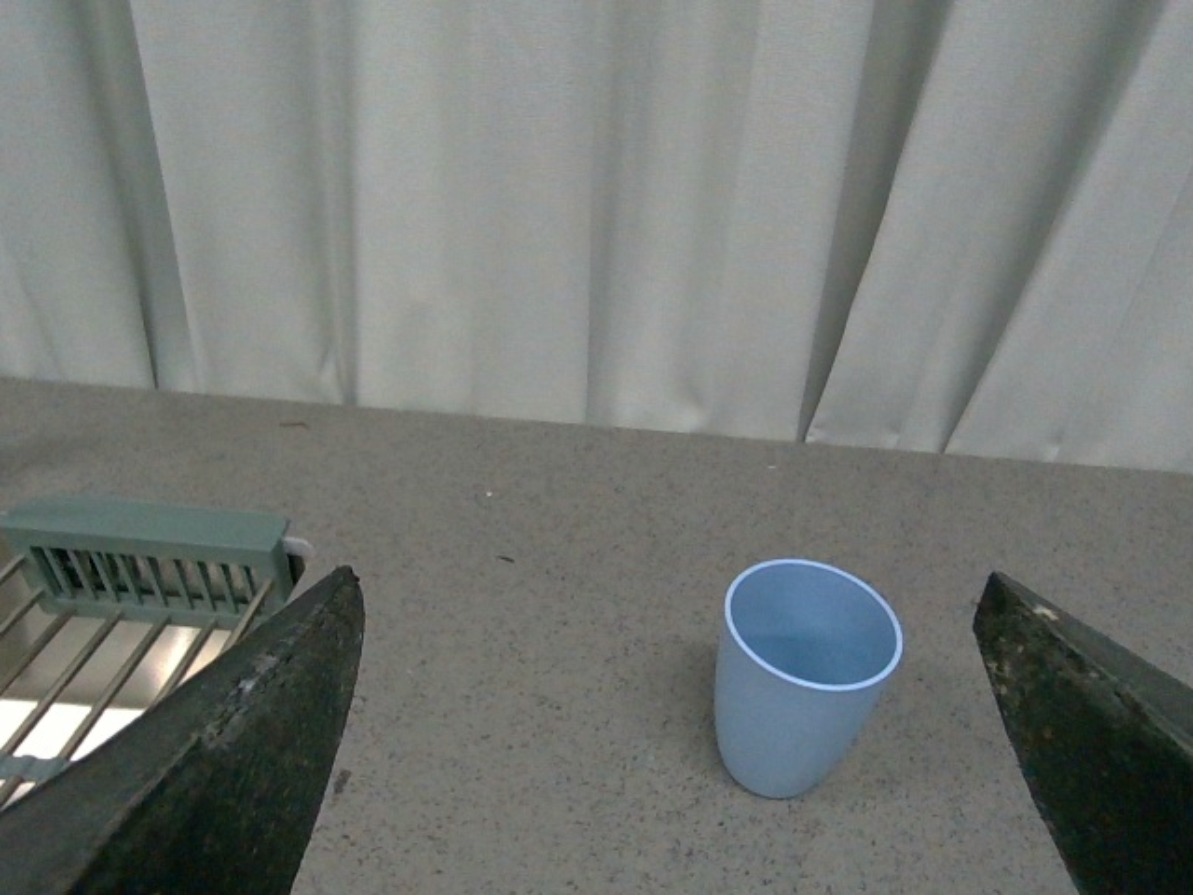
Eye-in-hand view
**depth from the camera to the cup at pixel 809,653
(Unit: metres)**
0.383 metres

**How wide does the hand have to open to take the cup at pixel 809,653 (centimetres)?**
7.1 centimetres

